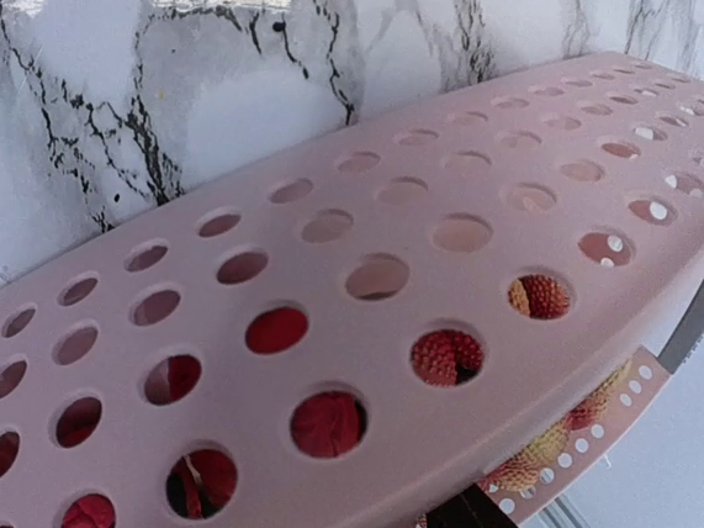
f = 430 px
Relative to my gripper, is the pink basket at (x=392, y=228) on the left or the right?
Right.
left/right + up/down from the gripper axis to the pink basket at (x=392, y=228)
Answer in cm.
1.5 cm to the right; 6.4 cm up.
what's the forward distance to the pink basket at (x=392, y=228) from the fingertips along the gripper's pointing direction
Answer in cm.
Approximately 0.6 cm.
